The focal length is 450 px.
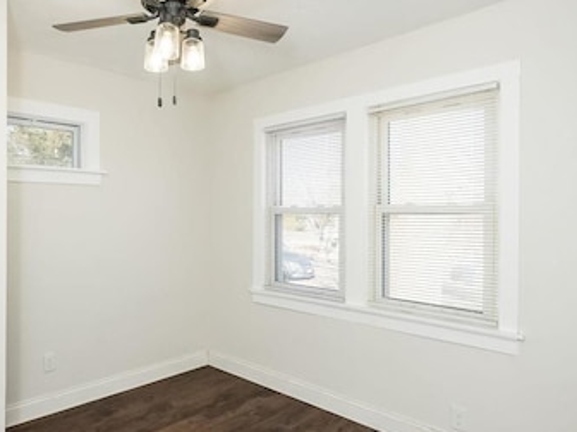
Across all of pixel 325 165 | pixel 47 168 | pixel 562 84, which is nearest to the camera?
pixel 562 84

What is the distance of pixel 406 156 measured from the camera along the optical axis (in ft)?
10.4

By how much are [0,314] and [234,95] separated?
2.73 m

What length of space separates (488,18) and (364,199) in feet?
4.18

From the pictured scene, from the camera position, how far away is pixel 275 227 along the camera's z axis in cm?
394

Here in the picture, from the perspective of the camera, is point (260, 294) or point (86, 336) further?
point (260, 294)

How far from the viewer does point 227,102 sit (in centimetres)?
413

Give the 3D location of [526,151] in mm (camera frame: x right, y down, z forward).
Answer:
(1224, -346, 2655)

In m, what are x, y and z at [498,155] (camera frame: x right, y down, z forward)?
(1.13, -0.34, 2.75)

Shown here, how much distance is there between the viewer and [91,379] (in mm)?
3298

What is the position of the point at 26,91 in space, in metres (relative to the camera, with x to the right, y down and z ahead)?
(-1.89, -0.90, 2.91)

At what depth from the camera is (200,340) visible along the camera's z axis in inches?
165

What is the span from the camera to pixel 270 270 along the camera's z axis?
3922mm

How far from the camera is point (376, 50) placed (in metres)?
3.17

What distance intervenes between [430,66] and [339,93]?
647 mm

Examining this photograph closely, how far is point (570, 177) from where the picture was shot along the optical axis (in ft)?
8.29

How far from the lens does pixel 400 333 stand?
10.1 feet

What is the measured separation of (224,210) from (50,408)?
85.7 inches

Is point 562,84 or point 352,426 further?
point 352,426

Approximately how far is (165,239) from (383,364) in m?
2.04

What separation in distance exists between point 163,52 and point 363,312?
7.43 ft

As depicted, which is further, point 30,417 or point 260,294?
point 260,294

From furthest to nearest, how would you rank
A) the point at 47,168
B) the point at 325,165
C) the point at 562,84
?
the point at 325,165, the point at 47,168, the point at 562,84
